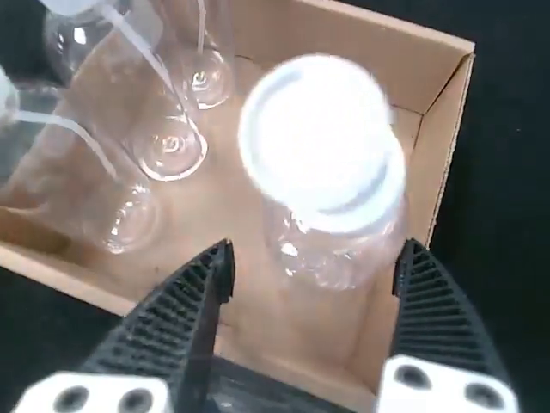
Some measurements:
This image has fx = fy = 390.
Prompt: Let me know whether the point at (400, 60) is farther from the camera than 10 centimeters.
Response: yes

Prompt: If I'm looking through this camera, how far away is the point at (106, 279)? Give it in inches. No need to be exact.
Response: Its depth is about 7 inches.

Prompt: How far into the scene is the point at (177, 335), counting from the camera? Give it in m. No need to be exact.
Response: Its depth is about 0.09 meters.

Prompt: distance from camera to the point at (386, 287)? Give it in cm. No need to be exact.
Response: Its depth is about 16 centimeters.

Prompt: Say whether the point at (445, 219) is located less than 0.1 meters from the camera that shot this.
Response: no

